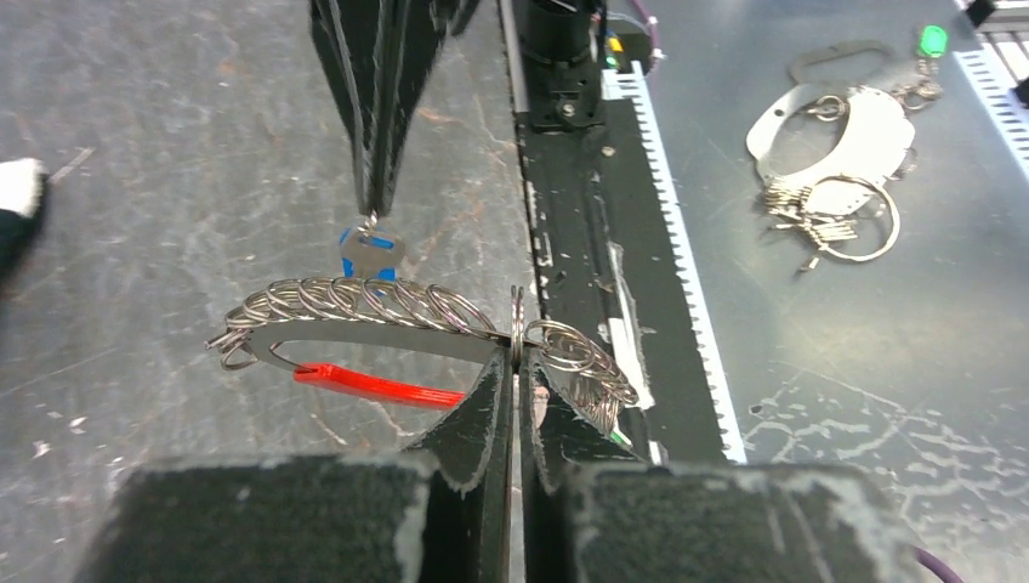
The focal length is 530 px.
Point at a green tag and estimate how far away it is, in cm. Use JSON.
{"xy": [933, 35], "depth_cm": 54.8}
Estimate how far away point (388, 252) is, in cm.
20.9
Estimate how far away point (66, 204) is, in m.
0.43
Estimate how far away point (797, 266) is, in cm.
43.3
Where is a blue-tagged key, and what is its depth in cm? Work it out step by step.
Pixel: (369, 248)
Endpoints: (342, 251), (403, 255)
Size in the image = √((403 - 342)² + (255 - 251)²) = 61 px
Actual size ≈ 2.4 cm
Depth = focal length · actual size / size in the image = 530 · 2.4 / 61 = 20.9 cm
